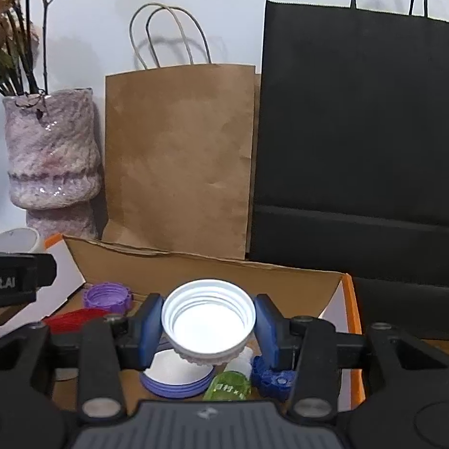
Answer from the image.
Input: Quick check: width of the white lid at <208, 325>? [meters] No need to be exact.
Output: 0.03 m
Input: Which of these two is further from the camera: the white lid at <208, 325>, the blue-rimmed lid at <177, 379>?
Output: the blue-rimmed lid
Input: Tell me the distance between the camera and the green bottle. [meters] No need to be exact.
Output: 0.25 m
